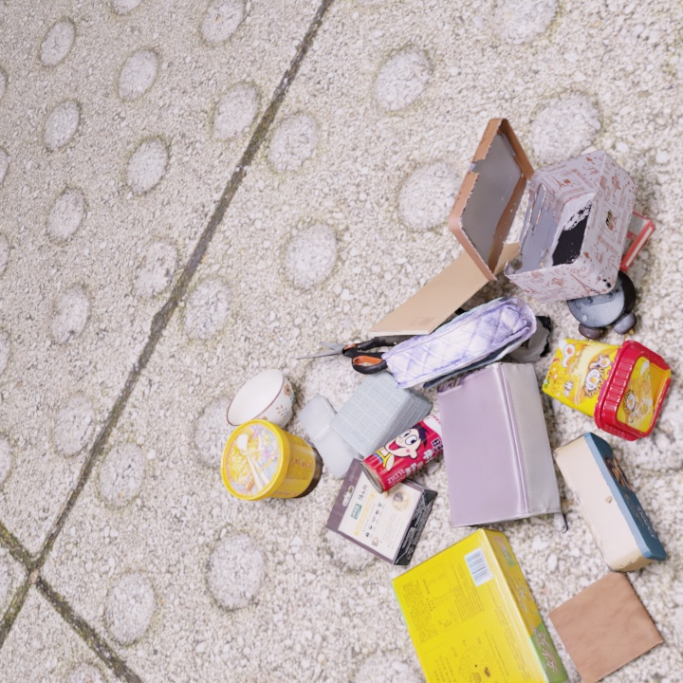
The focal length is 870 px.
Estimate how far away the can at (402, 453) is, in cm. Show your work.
Opposite edges: (367, 476), (441, 426)
Real size ≈ 12.3 cm
Apparent size = √((441 - 367)² + (476 - 426)²) = 89 px
Depth = focal length · real size / apparent size = 870 · 12.3 / 89 = 120.2 cm
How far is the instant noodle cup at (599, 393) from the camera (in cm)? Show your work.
Opposite edges: (551, 360), (663, 404)
Real size ≈ 15.1 cm
Apparent size = √((663 - 551)² + (404 - 360)²) = 120 px
Depth = focal length · real size / apparent size = 870 · 15.1 / 120 = 109.5 cm
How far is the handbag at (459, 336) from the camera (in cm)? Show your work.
Opposite edges: (393, 377), (532, 311)
Real size ≈ 20.6 cm
Apparent size = √((532 - 393)² + (377 - 311)²) = 154 px
Depth = focal length · real size / apparent size = 870 · 20.6 / 154 = 116.4 cm
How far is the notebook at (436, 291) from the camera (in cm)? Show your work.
Opposite edges: (369, 335), (518, 245)
Real size ≈ 23.9 cm
Apparent size = √((518 - 369)² + (335 - 245)²) = 174 px
Depth = focal length · real size / apparent size = 870 · 23.9 / 174 = 119.5 cm
